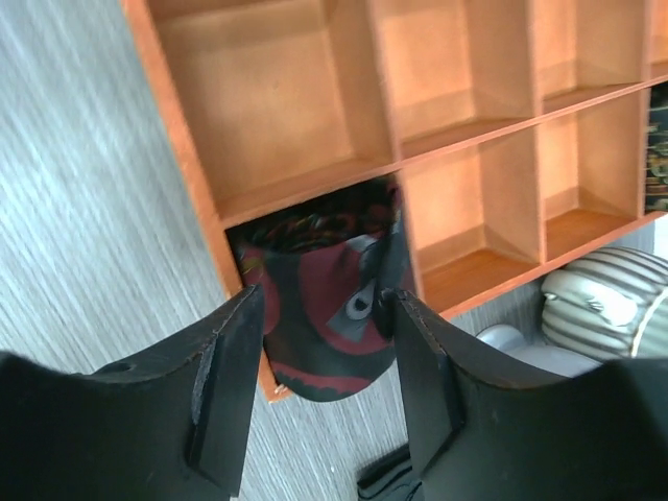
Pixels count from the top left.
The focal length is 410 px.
Say whether the orange tray at (177, 157) is located less than 70 mm from the camera that shot this. no
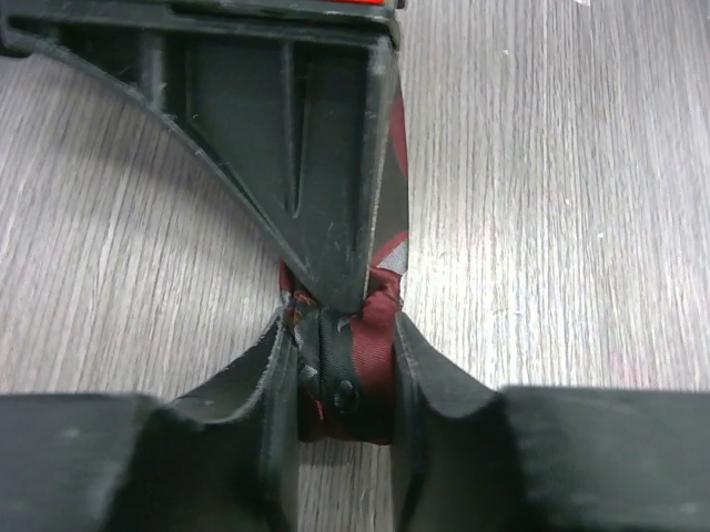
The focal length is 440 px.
Say whether the spot at pixel (569, 59) is located less than 100 mm from the camera that shot this. no
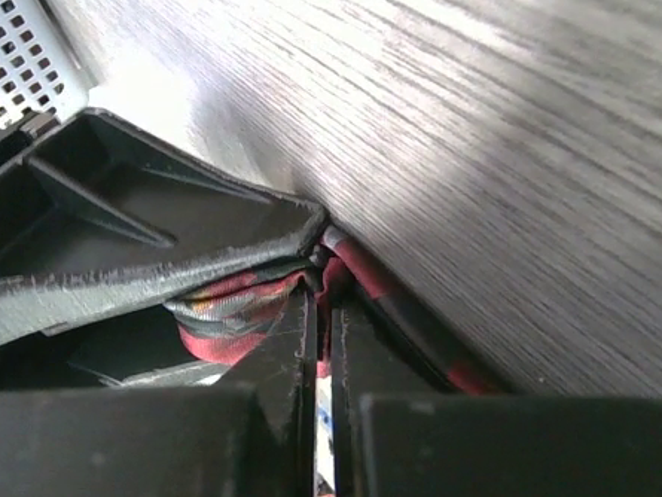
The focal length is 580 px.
Say whether the spot at pixel (451, 372) is located less than 250 mm from the camera that shot this. yes
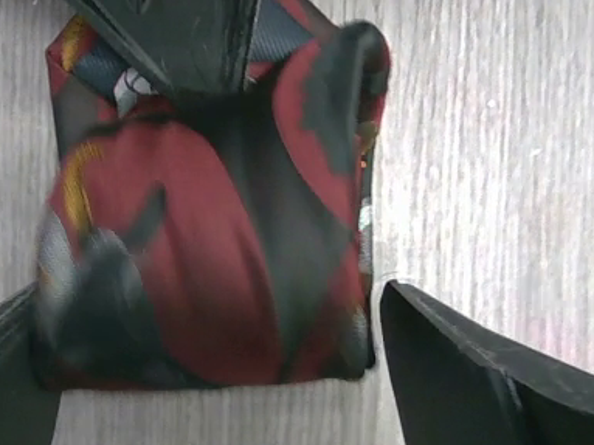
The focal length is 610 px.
Say whether the spot at pixel (193, 360) is located less than 78 mm from the camera that shot this. no
